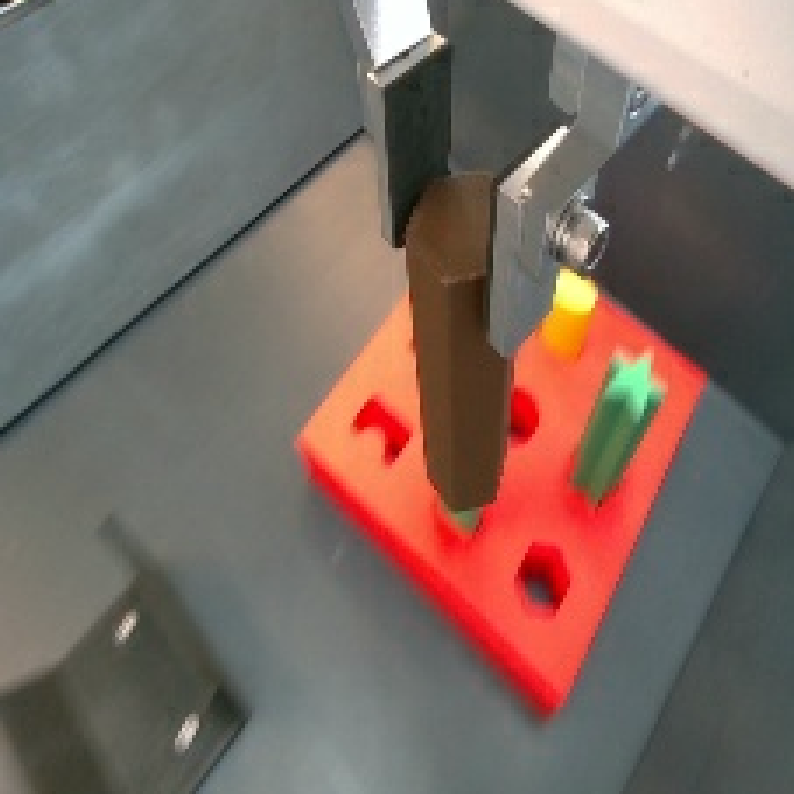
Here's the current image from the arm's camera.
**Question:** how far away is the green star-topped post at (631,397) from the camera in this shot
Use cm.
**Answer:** 31.0 centimeters

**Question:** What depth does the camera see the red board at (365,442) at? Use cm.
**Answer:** 40.8 centimeters

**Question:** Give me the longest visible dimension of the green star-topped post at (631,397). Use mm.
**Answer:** 93 millimeters

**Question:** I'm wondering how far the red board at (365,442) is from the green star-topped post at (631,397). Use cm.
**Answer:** 19.3 centimeters

